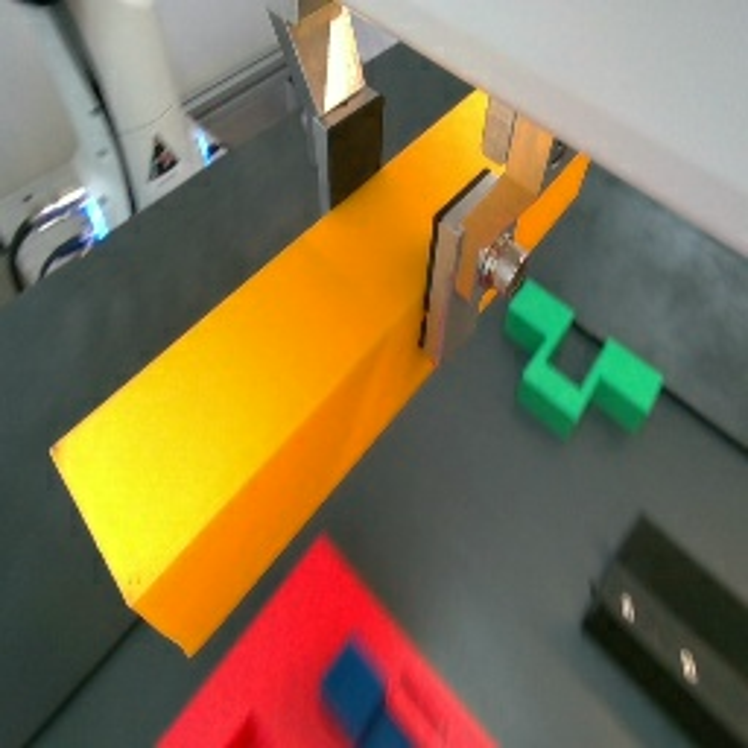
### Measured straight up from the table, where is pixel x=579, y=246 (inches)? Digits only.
1.9

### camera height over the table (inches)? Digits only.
15.6

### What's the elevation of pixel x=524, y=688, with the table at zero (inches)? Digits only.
0.0

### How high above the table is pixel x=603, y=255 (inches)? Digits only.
2.1

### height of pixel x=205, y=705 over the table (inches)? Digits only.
2.2

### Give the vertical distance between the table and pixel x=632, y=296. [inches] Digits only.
1.6

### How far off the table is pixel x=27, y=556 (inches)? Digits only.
2.8

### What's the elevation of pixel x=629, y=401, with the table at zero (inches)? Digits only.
1.0

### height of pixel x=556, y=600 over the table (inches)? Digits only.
0.0

